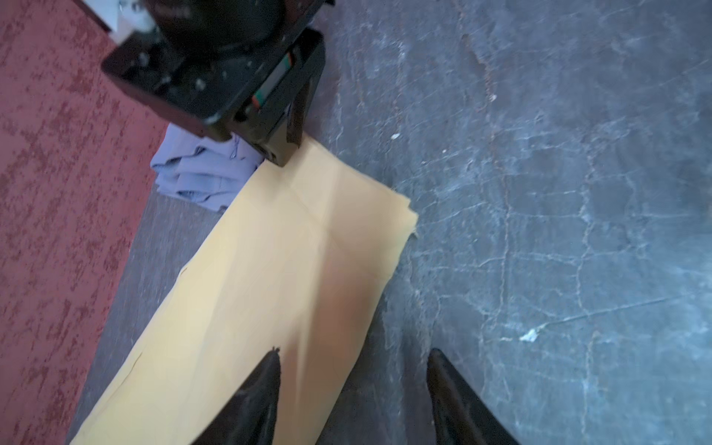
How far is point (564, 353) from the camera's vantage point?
11.0 cm

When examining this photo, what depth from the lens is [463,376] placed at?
127 mm

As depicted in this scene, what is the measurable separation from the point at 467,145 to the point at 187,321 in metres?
0.268

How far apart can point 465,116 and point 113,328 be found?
0.502m

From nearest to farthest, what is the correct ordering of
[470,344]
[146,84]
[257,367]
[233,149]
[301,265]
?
[257,367]
[146,84]
[470,344]
[301,265]
[233,149]

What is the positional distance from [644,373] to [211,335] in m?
0.262

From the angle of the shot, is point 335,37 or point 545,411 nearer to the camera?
point 545,411

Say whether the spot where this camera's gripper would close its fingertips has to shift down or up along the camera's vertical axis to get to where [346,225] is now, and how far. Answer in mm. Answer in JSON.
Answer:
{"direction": "up", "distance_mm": 47}

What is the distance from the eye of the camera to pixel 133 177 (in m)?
0.422

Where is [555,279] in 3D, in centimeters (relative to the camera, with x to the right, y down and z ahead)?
(9.6, 2.6, 11.9)

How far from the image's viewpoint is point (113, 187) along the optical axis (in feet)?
1.317

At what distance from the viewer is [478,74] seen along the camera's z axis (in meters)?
0.166

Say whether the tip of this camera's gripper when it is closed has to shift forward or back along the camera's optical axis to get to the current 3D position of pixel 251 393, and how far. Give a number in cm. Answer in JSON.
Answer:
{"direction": "back", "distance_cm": 2.2}

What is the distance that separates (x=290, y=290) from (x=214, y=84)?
0.423 feet

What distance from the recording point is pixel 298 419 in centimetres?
15.5

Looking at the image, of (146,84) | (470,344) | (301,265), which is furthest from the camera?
(301,265)

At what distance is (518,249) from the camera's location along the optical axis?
129 mm

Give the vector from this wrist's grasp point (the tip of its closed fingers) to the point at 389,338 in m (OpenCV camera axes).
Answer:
(0.022, 0.017, 0.057)

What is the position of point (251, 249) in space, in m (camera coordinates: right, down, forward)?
(-0.086, 0.023, 0.212)

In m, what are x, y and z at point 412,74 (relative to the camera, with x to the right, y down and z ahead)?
(0.046, -0.107, 0.195)

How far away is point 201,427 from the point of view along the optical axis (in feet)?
0.628

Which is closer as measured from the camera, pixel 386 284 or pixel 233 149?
pixel 386 284

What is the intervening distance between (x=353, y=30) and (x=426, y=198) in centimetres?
19.0

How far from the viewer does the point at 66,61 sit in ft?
1.166

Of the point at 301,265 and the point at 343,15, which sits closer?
the point at 301,265

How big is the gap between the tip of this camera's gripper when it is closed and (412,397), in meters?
0.066

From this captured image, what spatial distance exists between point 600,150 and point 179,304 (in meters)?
0.327
